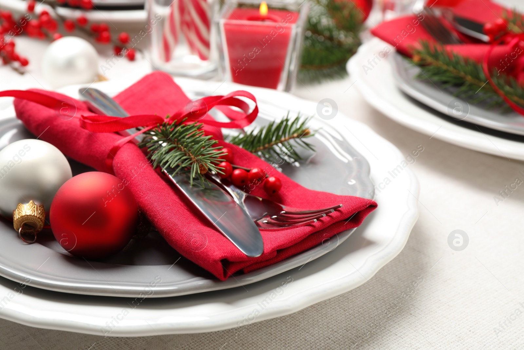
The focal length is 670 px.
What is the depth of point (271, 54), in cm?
66.1
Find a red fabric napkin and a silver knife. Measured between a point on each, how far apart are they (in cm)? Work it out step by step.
Red fabric napkin: pixel (171, 200), depth ≈ 44.2 cm
Silver knife: pixel (196, 193), depth ≈ 44.6 cm
Difference across the image ≈ 1.7 cm
Depth difference = 44.6 - 44.2 = 0.4 cm
Distance = √(difference across the image² + depth difference²) = √(1.7² + 0.4²) = 1.7 cm
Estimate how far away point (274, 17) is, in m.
0.661
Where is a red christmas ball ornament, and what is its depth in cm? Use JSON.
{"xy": [93, 215], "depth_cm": 41.0}
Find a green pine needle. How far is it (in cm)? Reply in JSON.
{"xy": [276, 139], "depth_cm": 52.8}
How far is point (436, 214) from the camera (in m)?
0.527
